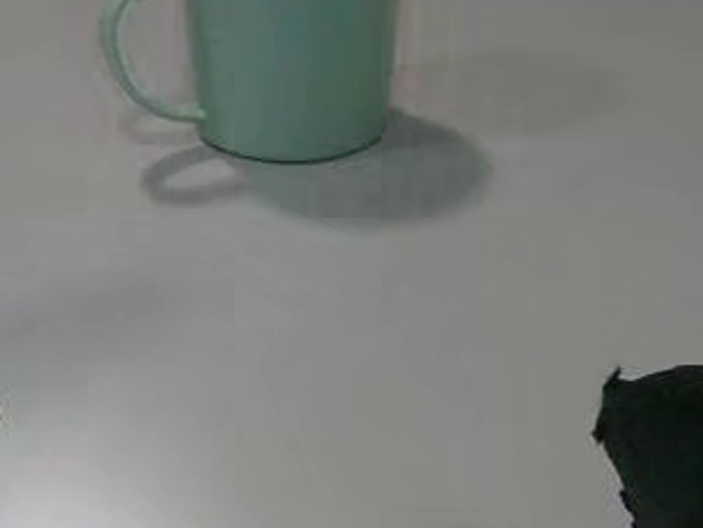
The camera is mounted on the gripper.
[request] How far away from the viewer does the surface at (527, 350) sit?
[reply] 23.9 centimetres.
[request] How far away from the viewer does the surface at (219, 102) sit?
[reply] 32.3 centimetres.
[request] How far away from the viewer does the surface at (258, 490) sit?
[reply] 19.8 centimetres.
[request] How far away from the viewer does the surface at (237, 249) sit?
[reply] 27.9 centimetres.
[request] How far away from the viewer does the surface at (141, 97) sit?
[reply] 33.0 centimetres.
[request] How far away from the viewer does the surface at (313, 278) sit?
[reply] 26.6 centimetres.
